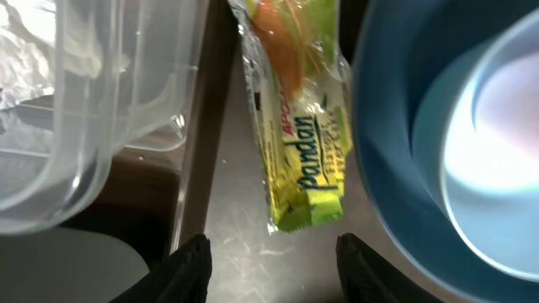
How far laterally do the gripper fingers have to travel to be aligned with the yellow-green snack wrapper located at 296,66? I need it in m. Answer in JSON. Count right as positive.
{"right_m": 0.013}

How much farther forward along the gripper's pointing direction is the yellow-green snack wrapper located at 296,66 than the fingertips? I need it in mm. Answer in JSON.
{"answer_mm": 71}

